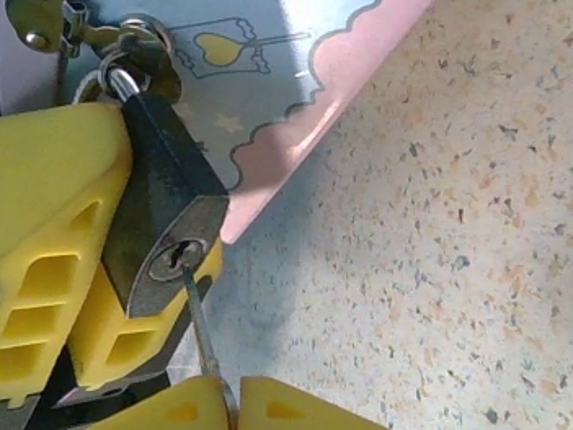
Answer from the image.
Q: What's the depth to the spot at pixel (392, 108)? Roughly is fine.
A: 8 inches
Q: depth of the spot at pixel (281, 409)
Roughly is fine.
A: 3 inches
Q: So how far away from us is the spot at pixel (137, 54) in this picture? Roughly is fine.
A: 5 inches
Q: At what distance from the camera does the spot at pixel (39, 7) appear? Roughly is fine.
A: 5 inches
